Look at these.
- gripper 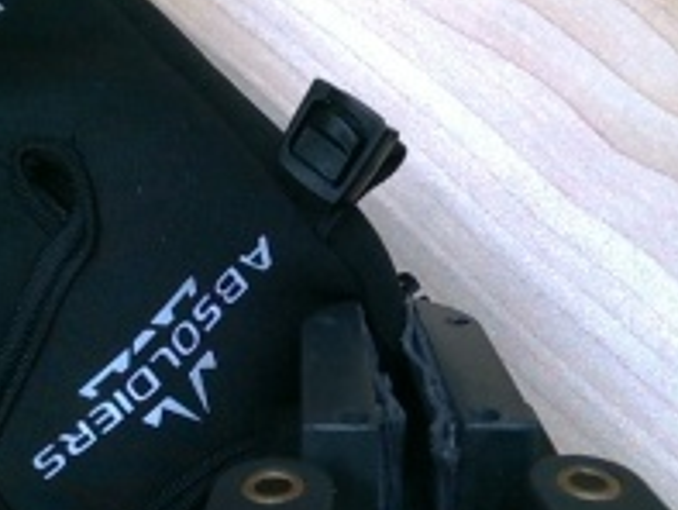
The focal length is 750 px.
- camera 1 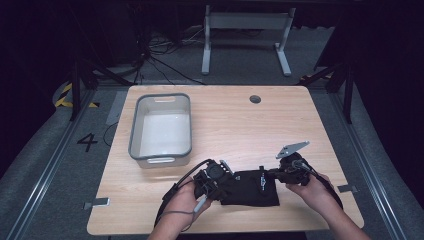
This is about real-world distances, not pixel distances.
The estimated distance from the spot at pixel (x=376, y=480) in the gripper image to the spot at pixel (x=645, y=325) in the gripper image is 9.8 centimeters.
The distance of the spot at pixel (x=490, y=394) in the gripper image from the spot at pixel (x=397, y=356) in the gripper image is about 2.4 centimeters.
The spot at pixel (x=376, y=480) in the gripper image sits 7.4 centimeters from the camera.
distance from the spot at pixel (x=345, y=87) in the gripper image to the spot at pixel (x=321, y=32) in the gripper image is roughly 1.6 centimeters
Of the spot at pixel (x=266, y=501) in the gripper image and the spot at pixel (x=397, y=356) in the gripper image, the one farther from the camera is the spot at pixel (x=397, y=356) in the gripper image.
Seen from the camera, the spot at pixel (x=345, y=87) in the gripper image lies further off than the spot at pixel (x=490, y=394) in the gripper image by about 9.2 centimeters.
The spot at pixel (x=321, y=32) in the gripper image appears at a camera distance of 17.8 centimeters.
